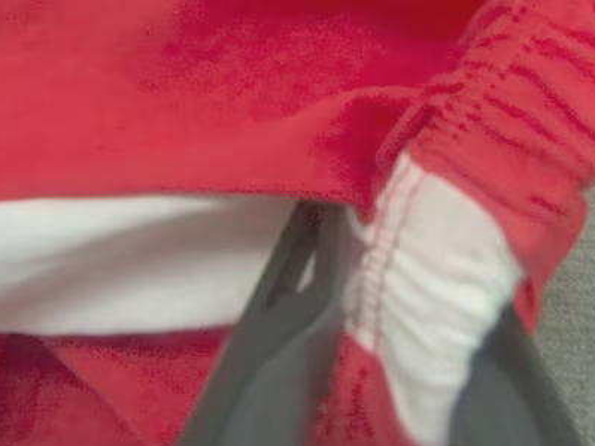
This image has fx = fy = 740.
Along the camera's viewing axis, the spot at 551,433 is 66 mm out.
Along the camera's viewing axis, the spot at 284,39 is 111 mm out.
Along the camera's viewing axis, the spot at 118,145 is 118 mm out.
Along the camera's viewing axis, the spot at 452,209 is 78 mm out.
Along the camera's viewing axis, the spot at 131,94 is 121 mm out.
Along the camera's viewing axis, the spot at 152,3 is 117 mm out.
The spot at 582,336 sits 137 mm from the camera.
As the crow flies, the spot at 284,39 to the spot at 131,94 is 28 mm.
